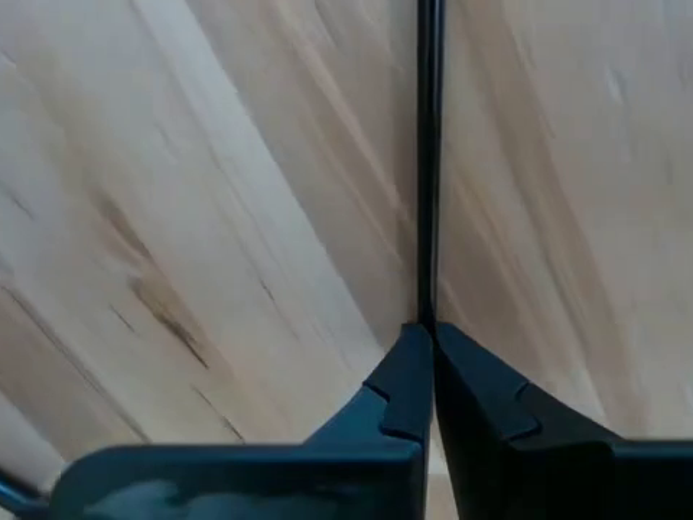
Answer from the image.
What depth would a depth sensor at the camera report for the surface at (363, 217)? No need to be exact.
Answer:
0.10 m.
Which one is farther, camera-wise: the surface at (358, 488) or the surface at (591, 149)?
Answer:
The surface at (591, 149).
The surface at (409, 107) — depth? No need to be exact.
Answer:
0.09 m.
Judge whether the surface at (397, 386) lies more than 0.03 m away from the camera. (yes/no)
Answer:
Yes.
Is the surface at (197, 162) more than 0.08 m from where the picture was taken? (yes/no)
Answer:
Yes.
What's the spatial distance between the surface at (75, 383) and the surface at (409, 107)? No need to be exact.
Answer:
0.13 m.
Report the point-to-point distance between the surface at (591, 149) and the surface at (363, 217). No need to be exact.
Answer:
0.05 m.
